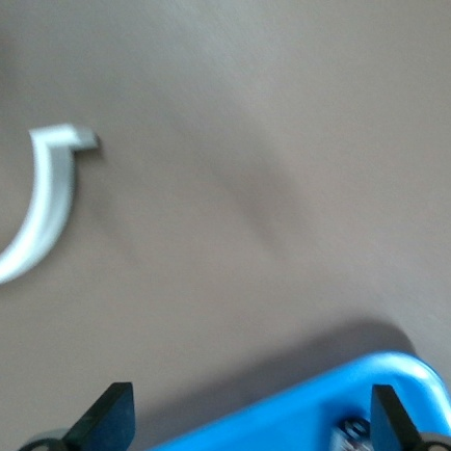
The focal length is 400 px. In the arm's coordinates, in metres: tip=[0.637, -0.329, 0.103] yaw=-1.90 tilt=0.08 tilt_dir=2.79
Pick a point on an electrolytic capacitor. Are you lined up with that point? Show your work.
Electrolytic capacitor: pixel (351, 449)
Spot straight below the gripper: (262, 320)
Gap right in the image ≈ 0.056 m
Gap up in the image ≈ -0.076 m
Image right, in the arm's axes = (cos(yaw), sin(yaw)) = (cos(-1.90), sin(-1.90)) = (-0.323, -0.946)
Image up, in the arm's axes = (-sin(yaw), cos(yaw)) = (0.946, -0.323)
Move = gap right * image right + gap up * image up = 0.056 * (-0.323, -0.946) + (-0.076) * (0.946, -0.323) = (-0.090, -0.028) m
Goal = tip + move = (0.637, -0.329) + (-0.090, -0.028) = (0.547, -0.357) m
Length of the move = sqrt((-0.090)^2 + (-0.028)^2) = 0.094 m
Lined up (within 0.02 m)? 0.094 >= 0.02, so no
